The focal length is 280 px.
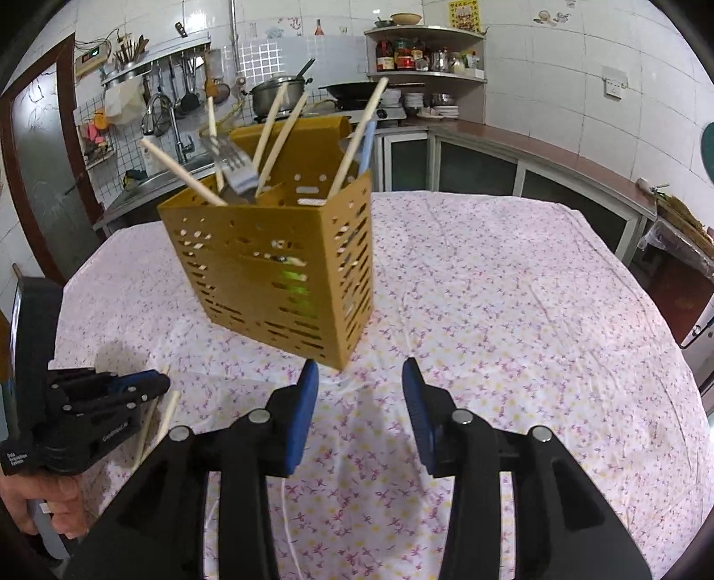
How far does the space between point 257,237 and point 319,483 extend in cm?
15.5

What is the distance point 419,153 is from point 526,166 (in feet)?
1.91

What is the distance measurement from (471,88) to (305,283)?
1.93 metres

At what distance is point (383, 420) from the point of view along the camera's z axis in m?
0.17

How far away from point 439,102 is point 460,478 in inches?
77.91

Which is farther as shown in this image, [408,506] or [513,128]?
[513,128]

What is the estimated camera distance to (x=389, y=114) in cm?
110.1

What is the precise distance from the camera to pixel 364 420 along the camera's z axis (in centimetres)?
17.4

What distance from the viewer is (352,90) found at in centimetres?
106.3

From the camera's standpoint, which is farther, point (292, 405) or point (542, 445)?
point (292, 405)

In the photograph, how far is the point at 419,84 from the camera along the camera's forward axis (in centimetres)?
110.6

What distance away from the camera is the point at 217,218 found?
0.494ft

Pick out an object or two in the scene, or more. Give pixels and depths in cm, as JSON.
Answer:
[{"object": "fork", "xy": [234, 161], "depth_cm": 15.0}]

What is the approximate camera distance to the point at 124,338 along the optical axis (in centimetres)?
23.2

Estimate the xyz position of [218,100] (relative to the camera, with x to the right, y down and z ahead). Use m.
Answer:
(-0.719, -0.993, 1.022)

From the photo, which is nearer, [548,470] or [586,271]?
[548,470]

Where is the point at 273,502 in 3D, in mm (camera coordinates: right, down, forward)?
(-53, 132, 130)

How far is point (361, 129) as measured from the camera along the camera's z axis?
0.530 ft
